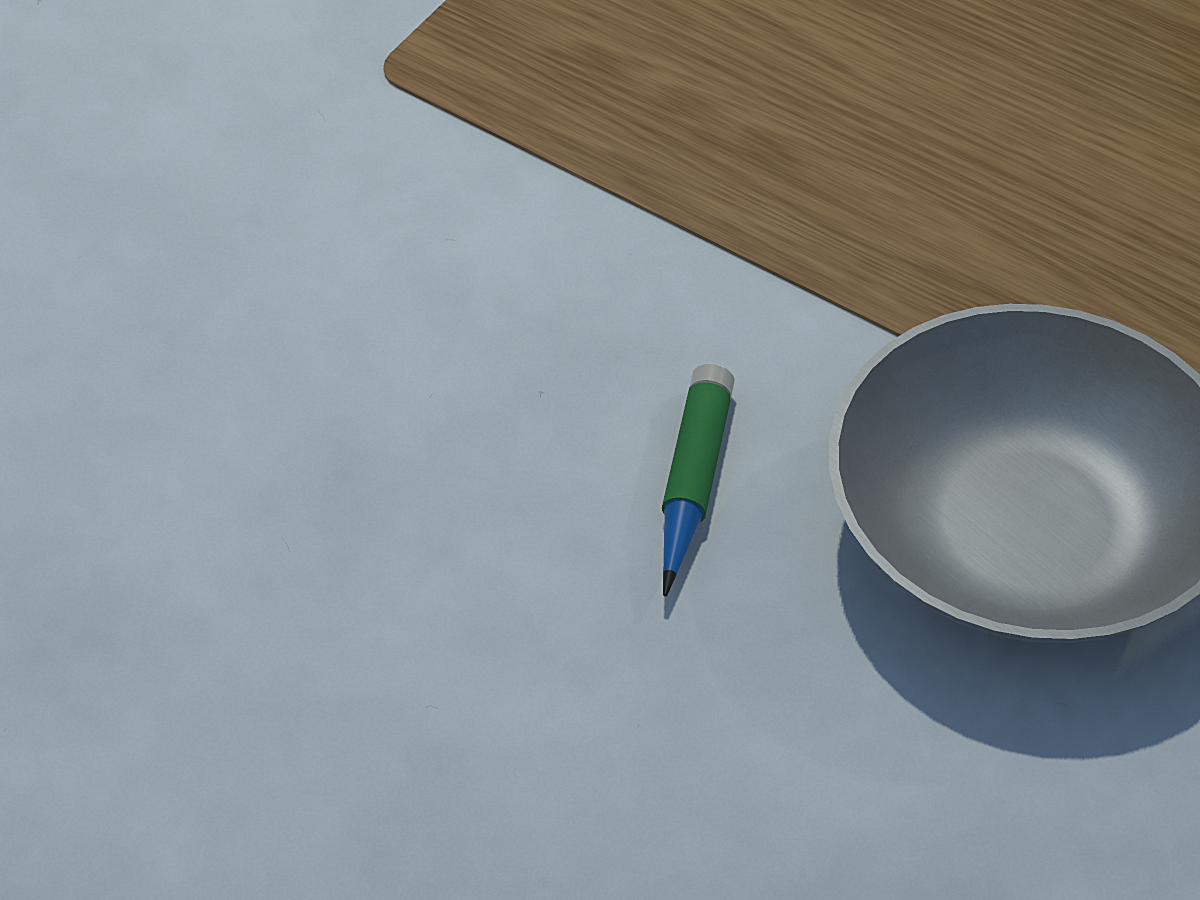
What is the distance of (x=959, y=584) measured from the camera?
0.79 metres

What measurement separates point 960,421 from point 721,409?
0.250 ft

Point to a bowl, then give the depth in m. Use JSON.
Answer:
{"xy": [1026, 471], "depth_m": 0.819}

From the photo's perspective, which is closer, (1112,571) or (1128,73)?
(1112,571)

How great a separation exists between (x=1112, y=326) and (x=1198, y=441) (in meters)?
0.05

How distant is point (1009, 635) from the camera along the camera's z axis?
0.75 metres

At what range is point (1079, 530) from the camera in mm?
805

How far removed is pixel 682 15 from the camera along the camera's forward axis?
95.2 centimetres

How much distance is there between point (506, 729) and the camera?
0.77 m

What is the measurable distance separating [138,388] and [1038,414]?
0.29 metres

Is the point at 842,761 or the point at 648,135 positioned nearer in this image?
the point at 842,761

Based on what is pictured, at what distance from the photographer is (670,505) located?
804 millimetres

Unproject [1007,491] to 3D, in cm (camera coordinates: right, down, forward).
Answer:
(12.8, 1.3, 81.4)

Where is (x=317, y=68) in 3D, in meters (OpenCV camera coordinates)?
(-0.102, -0.138, 0.938)

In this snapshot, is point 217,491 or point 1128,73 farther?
point 1128,73

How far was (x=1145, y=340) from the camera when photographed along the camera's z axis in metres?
0.81

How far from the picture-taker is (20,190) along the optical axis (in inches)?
35.47

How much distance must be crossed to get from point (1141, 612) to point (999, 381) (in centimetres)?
9.8
